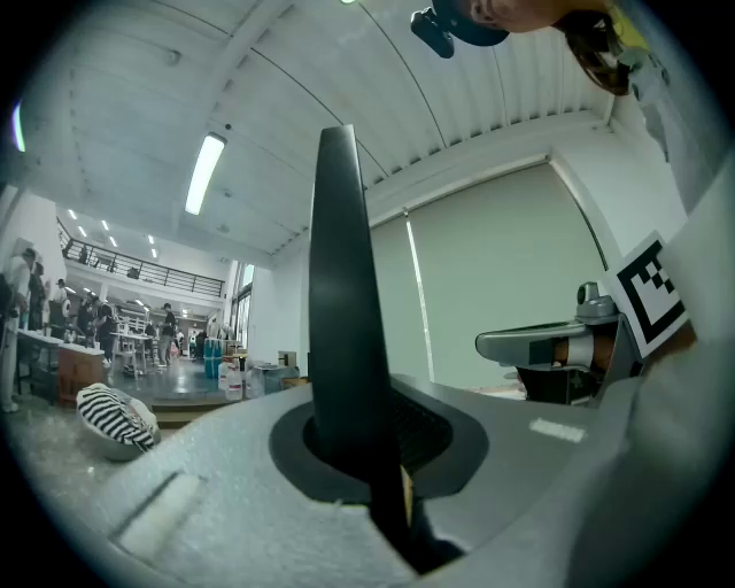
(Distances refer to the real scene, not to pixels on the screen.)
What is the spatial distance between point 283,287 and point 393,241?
215.6cm

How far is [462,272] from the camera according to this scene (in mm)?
1493

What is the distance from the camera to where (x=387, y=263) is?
1998 millimetres

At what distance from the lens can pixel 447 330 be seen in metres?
1.475

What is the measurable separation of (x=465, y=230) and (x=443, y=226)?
0.233 m

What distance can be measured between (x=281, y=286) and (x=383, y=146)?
107.21 inches

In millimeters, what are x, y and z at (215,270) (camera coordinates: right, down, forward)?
(-5406, -651, 4899)

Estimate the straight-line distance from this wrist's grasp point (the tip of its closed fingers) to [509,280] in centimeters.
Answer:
163.5

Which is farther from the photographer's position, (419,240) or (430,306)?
(419,240)

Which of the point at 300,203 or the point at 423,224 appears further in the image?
the point at 300,203

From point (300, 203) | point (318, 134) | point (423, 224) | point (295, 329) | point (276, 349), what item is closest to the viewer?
point (318, 134)

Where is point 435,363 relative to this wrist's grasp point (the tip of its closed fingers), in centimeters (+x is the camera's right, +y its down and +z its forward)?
(60.2, 63.3, 135.7)

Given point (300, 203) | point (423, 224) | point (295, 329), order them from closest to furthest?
1. point (423, 224)
2. point (300, 203)
3. point (295, 329)

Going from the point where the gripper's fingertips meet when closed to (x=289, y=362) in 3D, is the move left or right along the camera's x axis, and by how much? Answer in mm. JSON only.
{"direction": "left", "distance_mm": 1183}

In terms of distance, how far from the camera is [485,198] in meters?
1.455

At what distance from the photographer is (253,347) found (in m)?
3.427

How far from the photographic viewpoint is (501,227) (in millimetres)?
1332

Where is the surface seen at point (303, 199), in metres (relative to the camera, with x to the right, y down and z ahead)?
(-0.868, -1.189, 2.066)

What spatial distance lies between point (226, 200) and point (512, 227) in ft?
10.856

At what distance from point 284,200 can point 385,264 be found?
1.593 metres

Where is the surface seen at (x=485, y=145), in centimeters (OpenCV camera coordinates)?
(117.8, -146.7, 126.2)

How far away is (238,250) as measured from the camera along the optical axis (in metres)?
2.777

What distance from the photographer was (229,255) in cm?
264.5

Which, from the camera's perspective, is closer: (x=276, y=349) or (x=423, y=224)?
(x=423, y=224)

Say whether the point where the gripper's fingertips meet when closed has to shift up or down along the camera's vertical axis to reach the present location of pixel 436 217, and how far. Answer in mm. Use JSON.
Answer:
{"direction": "up", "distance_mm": 829}

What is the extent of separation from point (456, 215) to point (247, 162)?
7.533 ft

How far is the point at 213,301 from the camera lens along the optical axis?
16.031 ft
